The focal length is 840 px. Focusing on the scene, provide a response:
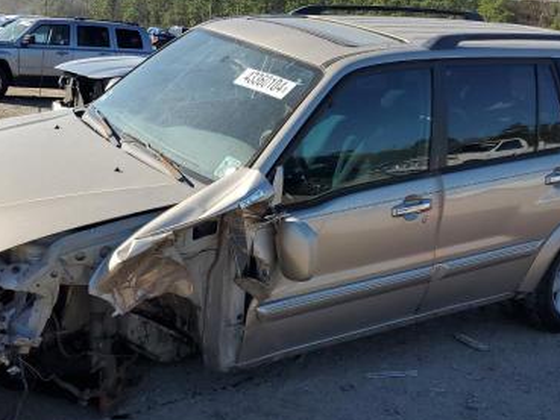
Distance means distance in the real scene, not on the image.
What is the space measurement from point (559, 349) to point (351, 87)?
2488mm

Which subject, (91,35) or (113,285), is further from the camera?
(91,35)

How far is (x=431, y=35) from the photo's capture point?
4926 millimetres

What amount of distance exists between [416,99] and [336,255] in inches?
40.9

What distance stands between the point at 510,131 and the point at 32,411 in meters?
3.16

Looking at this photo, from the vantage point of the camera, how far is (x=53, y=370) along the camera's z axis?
3.97 m

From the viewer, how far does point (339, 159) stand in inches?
167

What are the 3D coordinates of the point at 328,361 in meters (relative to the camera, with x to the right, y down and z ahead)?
(0.28, 0.89, 4.88)

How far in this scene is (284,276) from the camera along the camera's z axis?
393 cm

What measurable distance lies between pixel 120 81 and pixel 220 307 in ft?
6.52

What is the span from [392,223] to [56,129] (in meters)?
1.96

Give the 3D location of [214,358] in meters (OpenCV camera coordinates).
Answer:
(-0.31, 0.72, 3.99)

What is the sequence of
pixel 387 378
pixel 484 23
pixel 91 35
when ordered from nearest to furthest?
pixel 387 378
pixel 484 23
pixel 91 35

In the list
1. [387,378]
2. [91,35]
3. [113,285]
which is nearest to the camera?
[113,285]

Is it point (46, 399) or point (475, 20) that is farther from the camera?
point (475, 20)

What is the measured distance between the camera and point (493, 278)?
519cm

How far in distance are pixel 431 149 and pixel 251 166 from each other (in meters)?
1.19

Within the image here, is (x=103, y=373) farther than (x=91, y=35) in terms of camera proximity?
No

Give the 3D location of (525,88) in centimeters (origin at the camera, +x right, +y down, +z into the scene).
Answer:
(151, -75, 523)

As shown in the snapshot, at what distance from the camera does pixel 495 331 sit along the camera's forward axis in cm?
574

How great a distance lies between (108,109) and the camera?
492cm

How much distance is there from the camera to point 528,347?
552 cm

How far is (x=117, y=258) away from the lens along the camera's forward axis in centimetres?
338
